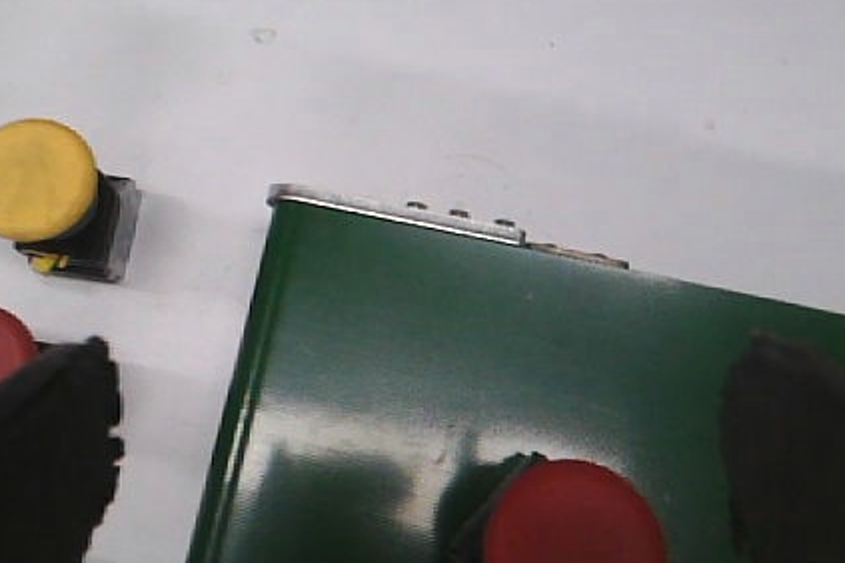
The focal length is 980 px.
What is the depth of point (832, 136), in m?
0.388
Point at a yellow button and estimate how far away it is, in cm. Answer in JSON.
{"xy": [30, 176], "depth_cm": 29.0}
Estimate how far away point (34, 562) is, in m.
0.098
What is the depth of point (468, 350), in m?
0.291
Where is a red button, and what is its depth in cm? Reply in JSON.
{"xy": [576, 554], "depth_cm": 20.8}
